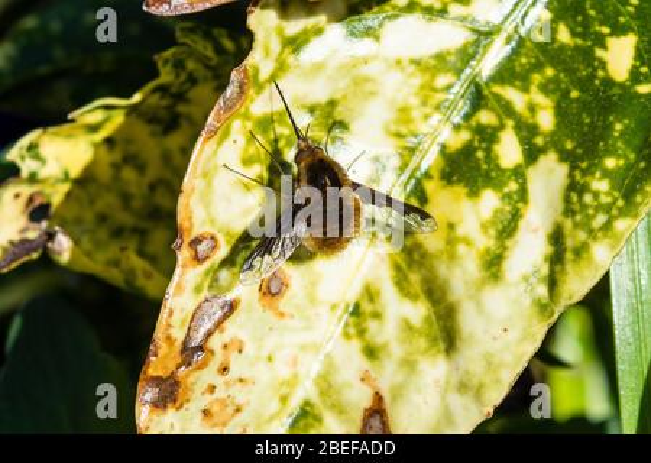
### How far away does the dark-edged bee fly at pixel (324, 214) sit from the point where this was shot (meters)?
The dark-edged bee fly at pixel (324, 214) sits about 0.192 meters away.

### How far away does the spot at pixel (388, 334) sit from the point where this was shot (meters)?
The spot at pixel (388, 334) sits about 0.181 meters away.

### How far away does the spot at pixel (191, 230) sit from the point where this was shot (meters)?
The spot at pixel (191, 230) sits about 0.180 meters away.

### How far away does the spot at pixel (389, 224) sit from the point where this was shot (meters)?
The spot at pixel (389, 224) sits about 0.181 meters away.

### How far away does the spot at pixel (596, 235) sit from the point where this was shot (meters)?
The spot at pixel (596, 235) sits about 0.182 meters away.

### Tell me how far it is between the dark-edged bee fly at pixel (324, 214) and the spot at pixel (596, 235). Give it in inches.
I'd say 1.3 inches.

